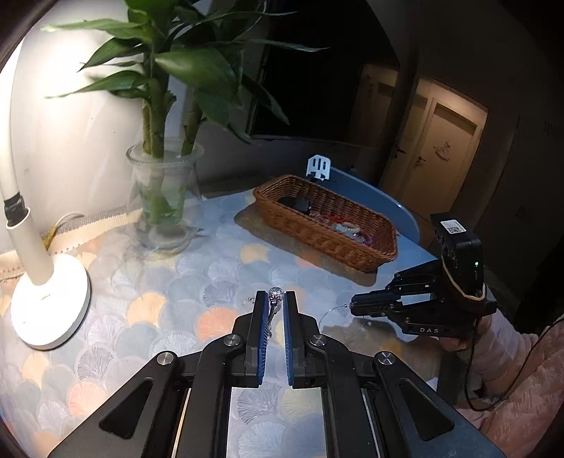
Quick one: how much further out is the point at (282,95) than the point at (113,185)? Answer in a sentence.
Seen from the camera, the point at (282,95) lies further off than the point at (113,185) by about 67 mm.

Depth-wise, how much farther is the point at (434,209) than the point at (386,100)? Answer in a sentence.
From the camera, the point at (434,209) is more distant than the point at (386,100) by 2380 mm.

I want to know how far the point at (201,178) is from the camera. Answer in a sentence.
Measured from the camera, the point at (201,178) is 463 mm away.

